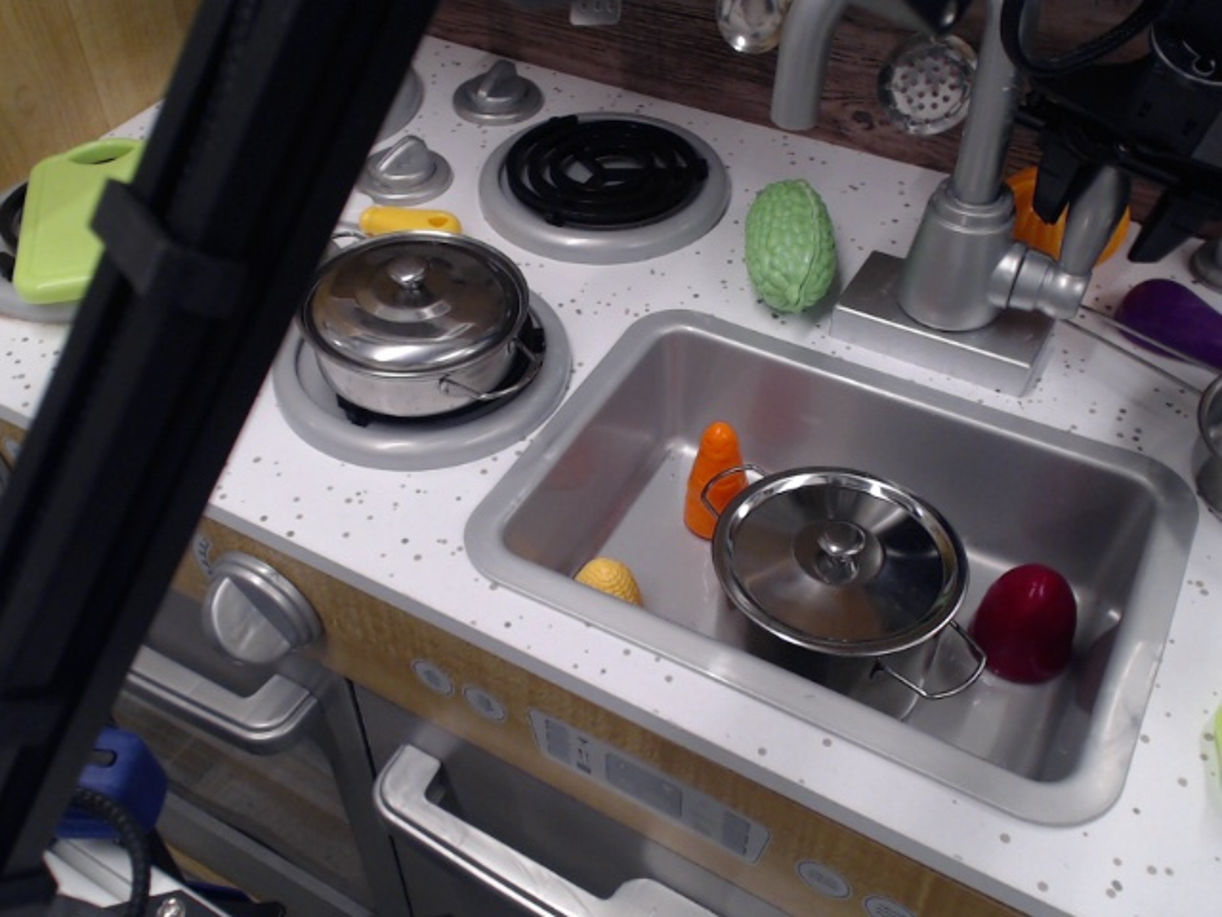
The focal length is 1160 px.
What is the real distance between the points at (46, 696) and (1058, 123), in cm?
41.3
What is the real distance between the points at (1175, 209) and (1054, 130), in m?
0.06
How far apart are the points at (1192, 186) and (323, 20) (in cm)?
39.7
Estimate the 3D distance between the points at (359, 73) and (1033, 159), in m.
0.38
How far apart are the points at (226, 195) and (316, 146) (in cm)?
1.4
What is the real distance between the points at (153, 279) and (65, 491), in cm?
3.4
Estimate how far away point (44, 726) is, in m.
0.18
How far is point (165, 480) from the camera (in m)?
0.17
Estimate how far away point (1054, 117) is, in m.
0.45
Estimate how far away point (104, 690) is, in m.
0.18
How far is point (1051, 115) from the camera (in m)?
0.45
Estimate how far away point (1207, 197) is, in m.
0.44
